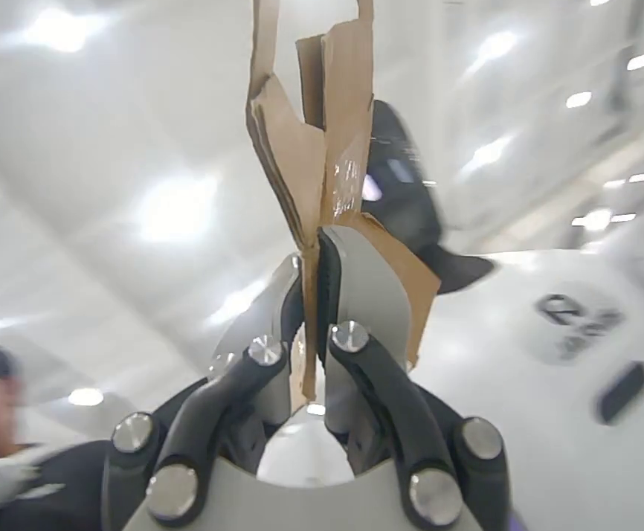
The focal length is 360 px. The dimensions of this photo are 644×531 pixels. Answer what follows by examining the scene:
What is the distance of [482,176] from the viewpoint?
5292 mm

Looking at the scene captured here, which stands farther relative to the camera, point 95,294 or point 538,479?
point 95,294

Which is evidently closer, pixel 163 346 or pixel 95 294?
pixel 95 294

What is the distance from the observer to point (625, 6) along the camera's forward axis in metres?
4.252

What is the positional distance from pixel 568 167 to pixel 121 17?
6176 mm

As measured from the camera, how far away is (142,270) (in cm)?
347.8

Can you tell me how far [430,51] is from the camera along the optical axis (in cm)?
395.8

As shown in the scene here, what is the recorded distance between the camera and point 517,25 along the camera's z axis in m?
4.083

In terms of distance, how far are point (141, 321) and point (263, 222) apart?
1771mm

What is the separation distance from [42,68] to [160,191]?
126.3 cm

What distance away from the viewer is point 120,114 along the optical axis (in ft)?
8.831

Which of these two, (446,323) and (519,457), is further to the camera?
(446,323)

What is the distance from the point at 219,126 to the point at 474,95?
10.877 feet

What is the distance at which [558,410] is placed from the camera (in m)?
0.275

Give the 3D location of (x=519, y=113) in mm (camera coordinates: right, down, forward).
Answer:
(2691, -2052, 4813)

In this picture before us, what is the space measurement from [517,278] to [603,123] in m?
6.666

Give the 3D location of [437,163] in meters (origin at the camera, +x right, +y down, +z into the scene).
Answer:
(1.634, -1.402, 4.936)

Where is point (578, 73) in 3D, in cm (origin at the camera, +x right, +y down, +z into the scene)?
(341.9, -253.9, 465.4)

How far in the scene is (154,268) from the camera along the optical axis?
3.504 meters

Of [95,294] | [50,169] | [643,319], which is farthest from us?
[95,294]

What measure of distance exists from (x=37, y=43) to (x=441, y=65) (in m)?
3.986

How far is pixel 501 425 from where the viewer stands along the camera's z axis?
0.921 ft

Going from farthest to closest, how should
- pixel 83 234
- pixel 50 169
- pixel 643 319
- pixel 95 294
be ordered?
pixel 95 294, pixel 83 234, pixel 50 169, pixel 643 319
